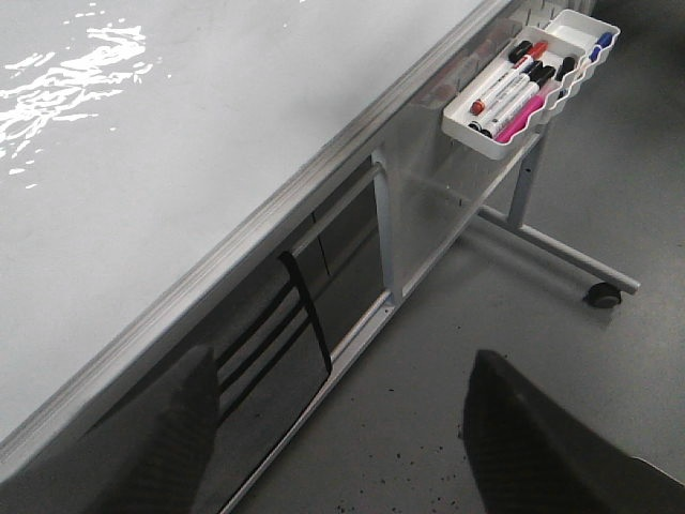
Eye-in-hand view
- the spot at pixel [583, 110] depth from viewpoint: 60.6 in
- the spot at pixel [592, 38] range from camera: 26.3 in
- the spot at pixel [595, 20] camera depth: 26.0 in
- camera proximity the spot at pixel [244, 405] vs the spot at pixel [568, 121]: the spot at pixel [244, 405]
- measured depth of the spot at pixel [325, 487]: 40.2 in
